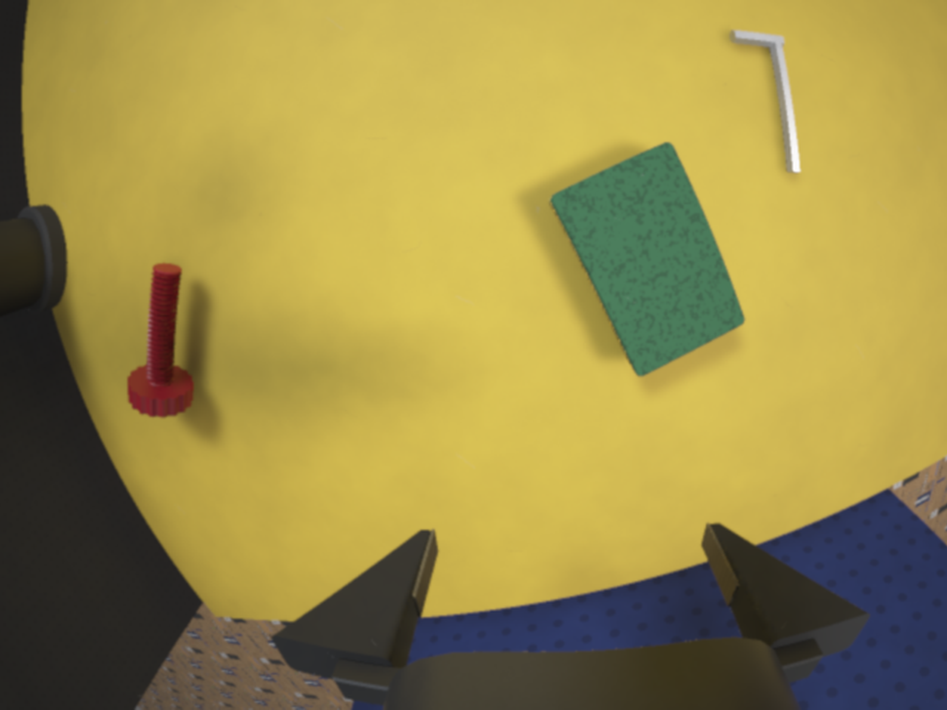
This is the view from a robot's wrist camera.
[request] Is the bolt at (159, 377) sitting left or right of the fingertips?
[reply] The bolt at (159, 377)? left.
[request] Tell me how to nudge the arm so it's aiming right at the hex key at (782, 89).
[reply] Move 12.3 cm right and 16.4 cm up.
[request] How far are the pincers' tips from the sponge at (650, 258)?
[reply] It's 13.3 cm.
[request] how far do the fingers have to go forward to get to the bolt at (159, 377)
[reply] Still 9.7 cm.
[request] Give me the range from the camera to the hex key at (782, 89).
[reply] 18.7 cm or so.
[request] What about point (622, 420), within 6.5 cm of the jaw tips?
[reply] no
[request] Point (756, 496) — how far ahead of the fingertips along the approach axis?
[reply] 13.5 cm or so.
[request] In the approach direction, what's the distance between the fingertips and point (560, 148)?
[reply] It's 13.3 cm.
